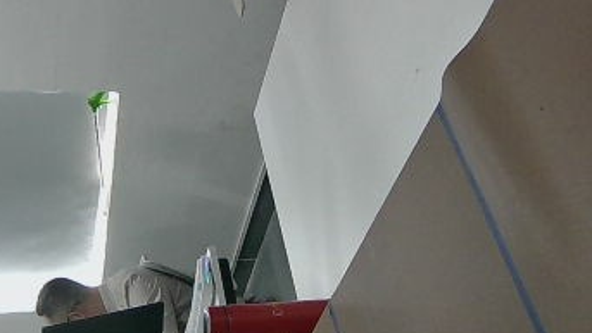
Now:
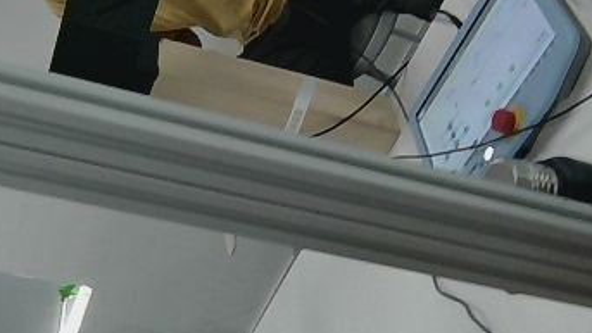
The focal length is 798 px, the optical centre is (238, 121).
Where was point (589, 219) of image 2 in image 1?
out of view
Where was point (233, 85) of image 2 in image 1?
out of view
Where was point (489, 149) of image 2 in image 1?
out of view
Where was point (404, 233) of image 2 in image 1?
out of view
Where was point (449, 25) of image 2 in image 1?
out of view
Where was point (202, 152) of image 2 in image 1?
out of view
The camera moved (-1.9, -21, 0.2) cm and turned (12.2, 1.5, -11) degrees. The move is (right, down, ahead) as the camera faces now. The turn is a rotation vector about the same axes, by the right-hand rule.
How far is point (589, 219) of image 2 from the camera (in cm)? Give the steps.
Same point in image 1: out of view, so can't triangulate
Depth: about 49.1 cm
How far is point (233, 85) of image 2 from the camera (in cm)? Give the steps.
Same point in image 1: out of view, so can't triangulate
Depth: about 120.4 cm
